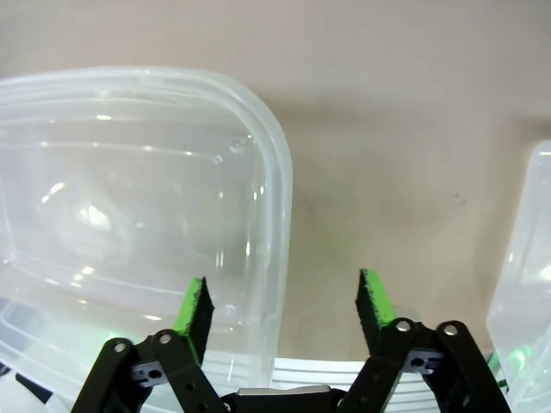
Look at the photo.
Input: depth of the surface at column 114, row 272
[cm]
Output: 23.9 centimeters
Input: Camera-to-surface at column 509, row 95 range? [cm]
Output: 16.2 centimeters
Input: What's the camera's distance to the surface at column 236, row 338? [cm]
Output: 24.8 centimeters
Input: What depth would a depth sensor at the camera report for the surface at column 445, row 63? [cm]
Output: 16.2 centimeters
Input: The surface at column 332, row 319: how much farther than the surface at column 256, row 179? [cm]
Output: 3.2 centimeters
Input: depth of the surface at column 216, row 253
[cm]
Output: 22.2 centimeters
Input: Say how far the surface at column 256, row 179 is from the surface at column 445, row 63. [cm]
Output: 14.6 centimeters
